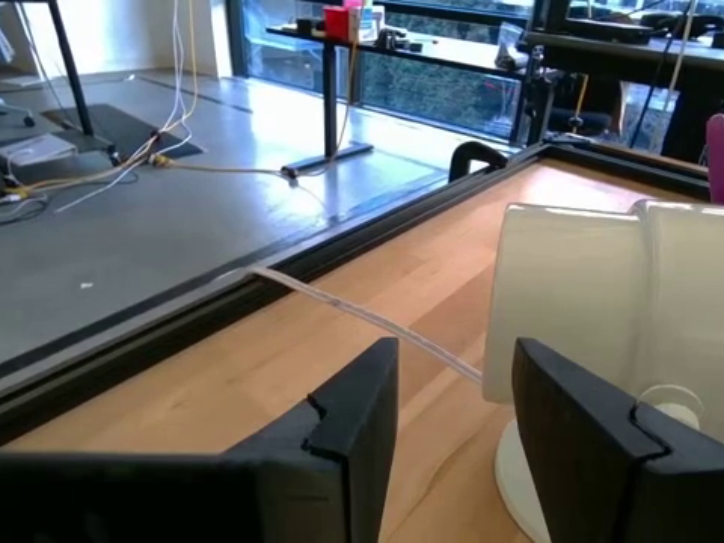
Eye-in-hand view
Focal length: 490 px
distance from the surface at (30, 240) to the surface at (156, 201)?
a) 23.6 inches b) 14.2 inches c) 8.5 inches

a

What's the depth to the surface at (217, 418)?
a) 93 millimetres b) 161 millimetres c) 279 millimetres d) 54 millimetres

c

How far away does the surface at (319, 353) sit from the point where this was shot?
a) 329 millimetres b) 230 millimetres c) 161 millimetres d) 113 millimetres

a

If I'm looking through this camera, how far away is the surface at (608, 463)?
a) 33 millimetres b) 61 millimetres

b

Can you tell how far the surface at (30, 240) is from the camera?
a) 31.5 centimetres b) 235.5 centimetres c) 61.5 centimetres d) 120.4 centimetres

b

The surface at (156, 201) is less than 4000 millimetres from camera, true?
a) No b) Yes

b

